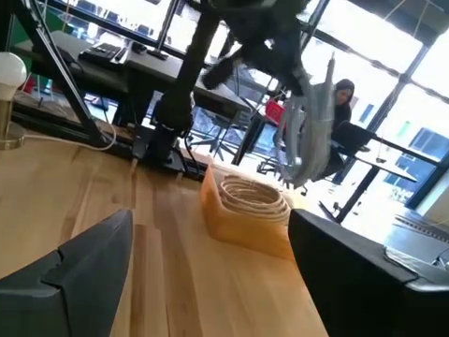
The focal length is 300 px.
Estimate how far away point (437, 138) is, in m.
4.26
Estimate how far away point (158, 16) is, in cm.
310.9
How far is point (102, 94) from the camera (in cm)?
100.8
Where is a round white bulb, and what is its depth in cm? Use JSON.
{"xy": [6, 65], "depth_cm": 48.9}
